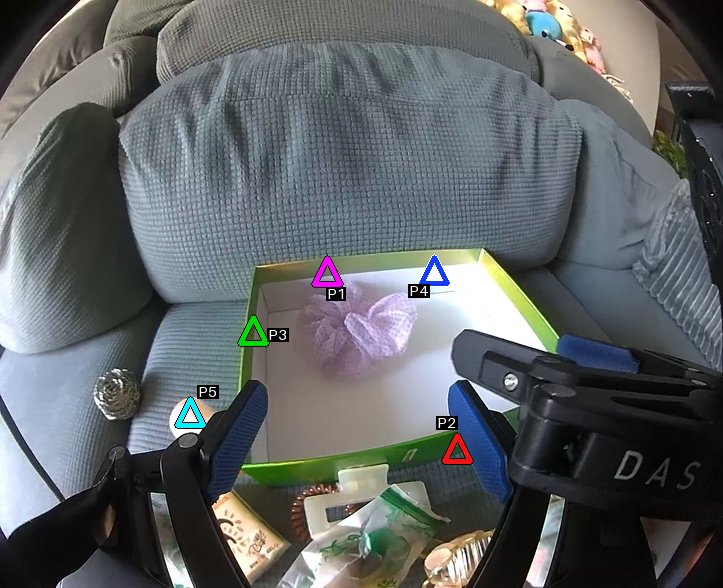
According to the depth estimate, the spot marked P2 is 18.7cm from the camera.
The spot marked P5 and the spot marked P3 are 9.2cm apart.
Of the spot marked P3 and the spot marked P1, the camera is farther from the spot marked P1.
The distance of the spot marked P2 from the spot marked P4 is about 20.9cm.
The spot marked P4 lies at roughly 32.7cm from the camera.
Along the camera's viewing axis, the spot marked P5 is 18.1cm out.
